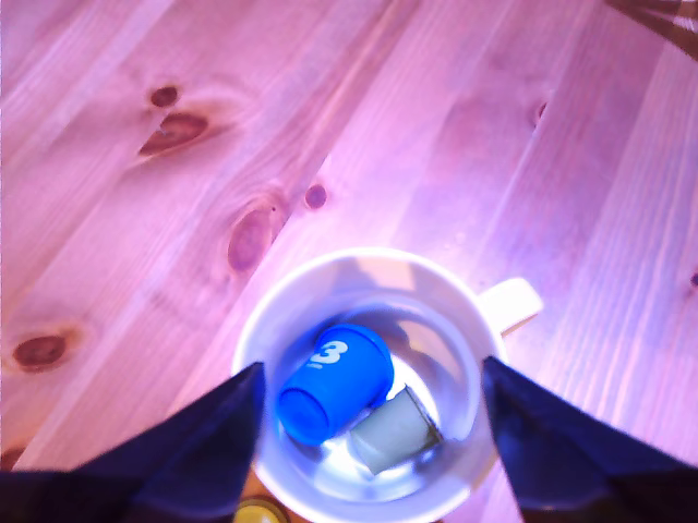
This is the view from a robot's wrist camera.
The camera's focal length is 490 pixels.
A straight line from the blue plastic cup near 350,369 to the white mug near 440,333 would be 4cm long.
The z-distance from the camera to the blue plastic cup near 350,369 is 17cm.
